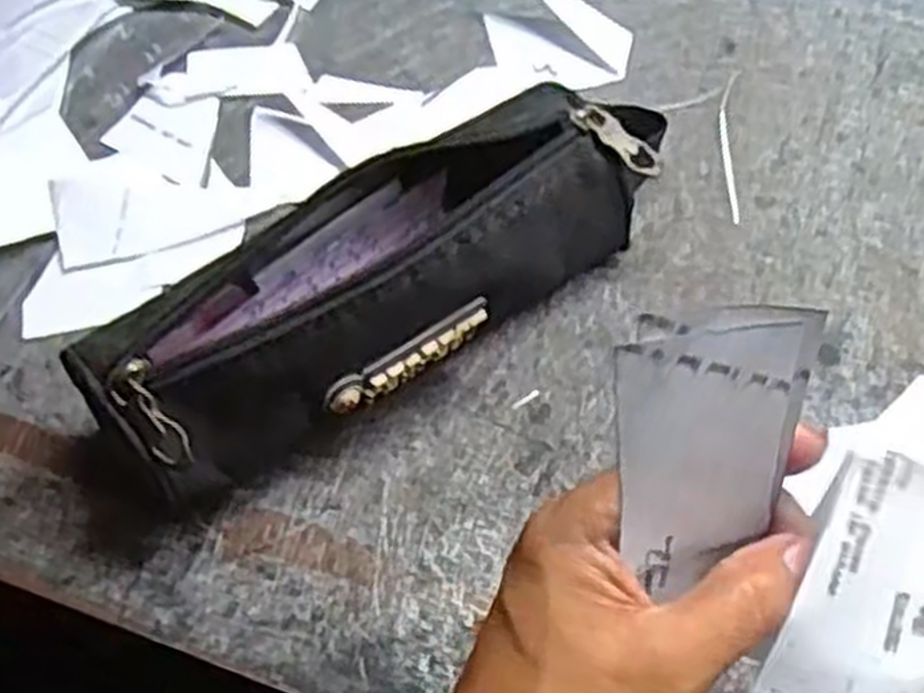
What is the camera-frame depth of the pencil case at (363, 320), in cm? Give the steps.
Opposite edges: (114, 445), (660, 112)
True size parallel to the image plane ≈ 24.1 cm
Apparent size = √((660 - 114)² + (445 - 112)²) = 640 px
Focal length ≈ 1050 px
Depth = focal length · true size / apparent size = 1050 · 24.1 / 640 = 39.5 cm
